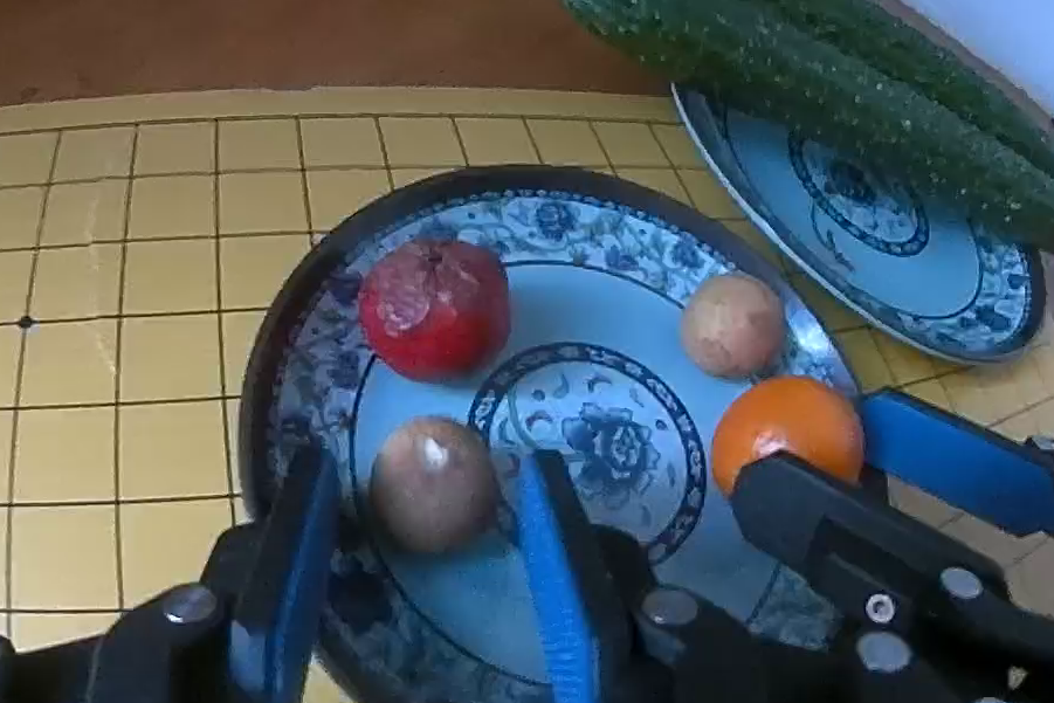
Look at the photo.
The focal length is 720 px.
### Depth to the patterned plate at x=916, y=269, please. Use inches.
8.2 inches

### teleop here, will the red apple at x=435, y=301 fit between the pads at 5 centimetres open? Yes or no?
Yes

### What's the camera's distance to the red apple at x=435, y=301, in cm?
13.5 centimetres

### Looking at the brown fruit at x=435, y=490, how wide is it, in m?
0.023 metres

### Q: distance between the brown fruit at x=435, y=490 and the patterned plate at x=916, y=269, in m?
0.198 metres

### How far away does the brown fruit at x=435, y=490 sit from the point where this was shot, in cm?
12.0 centimetres

